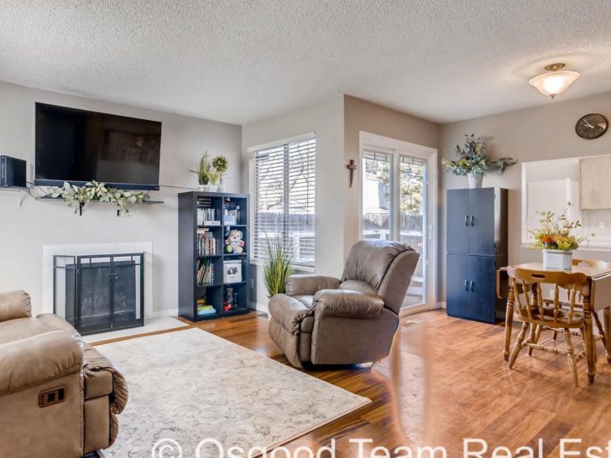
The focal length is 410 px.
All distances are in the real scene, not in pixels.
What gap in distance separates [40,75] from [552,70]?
4563 millimetres

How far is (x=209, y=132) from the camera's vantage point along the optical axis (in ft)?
17.4

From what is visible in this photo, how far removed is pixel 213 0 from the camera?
2.41 meters

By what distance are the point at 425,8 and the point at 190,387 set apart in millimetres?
2928

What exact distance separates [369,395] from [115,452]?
1600mm

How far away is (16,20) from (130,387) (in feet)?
8.56

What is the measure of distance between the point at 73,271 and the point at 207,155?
221cm

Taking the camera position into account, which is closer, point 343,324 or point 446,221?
point 343,324

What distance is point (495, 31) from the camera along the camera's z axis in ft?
9.85

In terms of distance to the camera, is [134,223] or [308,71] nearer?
[308,71]

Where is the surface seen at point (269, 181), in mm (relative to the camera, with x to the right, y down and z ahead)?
(-480, -621, 5295)

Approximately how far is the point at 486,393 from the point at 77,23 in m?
3.73

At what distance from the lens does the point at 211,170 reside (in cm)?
518

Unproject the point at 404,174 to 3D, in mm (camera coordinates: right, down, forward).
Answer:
(1220, -692, 5348)

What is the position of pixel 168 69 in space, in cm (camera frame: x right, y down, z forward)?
(-122, -142, 348)

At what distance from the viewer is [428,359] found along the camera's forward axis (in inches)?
143

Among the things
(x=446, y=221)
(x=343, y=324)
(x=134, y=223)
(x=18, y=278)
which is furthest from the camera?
(x=446, y=221)

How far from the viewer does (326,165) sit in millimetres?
4548

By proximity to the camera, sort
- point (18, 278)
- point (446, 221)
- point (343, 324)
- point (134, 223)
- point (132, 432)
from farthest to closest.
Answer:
point (446, 221)
point (134, 223)
point (18, 278)
point (343, 324)
point (132, 432)

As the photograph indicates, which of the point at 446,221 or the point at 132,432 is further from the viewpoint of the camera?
the point at 446,221

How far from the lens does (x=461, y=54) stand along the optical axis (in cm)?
339

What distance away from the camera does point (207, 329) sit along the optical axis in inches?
173

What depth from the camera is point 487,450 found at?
2246 millimetres
